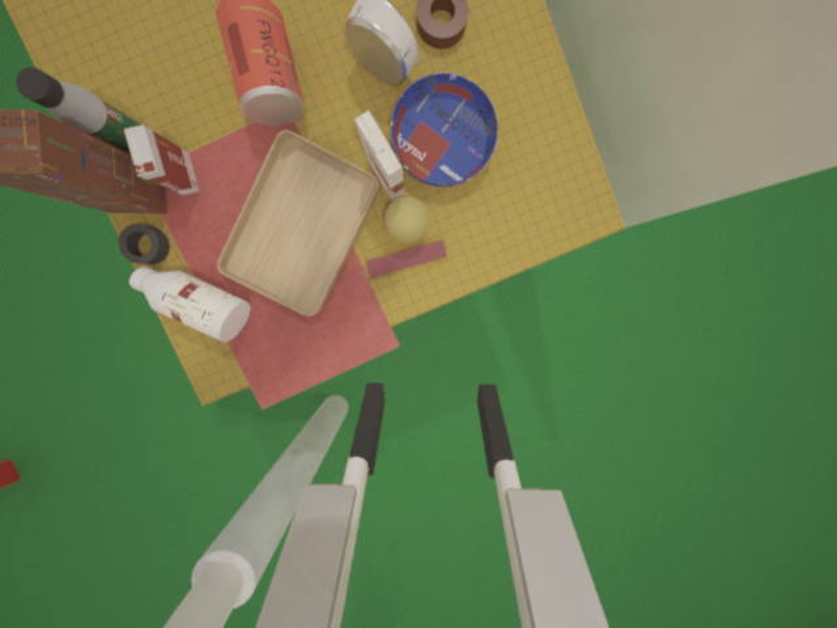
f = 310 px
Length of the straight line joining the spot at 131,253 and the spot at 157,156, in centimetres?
13.7
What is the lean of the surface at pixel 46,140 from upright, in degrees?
1
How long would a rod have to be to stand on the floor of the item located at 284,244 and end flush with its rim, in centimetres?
1.7
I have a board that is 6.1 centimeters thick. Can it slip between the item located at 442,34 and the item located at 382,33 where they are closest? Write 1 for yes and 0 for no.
0
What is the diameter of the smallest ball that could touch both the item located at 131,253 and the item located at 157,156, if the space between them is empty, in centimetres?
5.7
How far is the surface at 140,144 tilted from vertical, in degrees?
89
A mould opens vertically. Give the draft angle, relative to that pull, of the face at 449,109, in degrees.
90
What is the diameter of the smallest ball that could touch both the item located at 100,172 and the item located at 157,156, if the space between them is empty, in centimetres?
1.5
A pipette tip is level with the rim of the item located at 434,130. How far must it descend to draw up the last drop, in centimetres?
2.5
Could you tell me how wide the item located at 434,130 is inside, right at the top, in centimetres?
13.5
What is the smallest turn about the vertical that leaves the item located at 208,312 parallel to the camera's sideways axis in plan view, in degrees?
26
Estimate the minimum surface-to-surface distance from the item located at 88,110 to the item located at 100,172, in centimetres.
1.4
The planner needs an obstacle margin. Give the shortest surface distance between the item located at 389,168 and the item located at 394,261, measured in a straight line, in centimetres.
6.6
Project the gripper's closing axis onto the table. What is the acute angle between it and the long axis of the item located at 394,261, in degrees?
15
